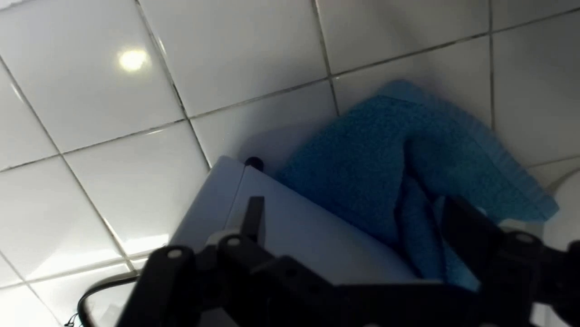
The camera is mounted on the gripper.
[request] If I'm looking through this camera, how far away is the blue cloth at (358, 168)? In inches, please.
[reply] Somewhere near 10 in.
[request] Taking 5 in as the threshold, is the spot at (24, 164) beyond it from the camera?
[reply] Yes
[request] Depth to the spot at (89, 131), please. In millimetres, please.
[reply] Close to 262 mm.
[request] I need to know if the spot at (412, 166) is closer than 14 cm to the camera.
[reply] No
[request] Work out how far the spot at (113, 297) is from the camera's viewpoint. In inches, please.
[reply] Its depth is about 13 in.
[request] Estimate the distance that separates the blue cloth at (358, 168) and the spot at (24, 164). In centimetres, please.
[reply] I'd say 27 cm.
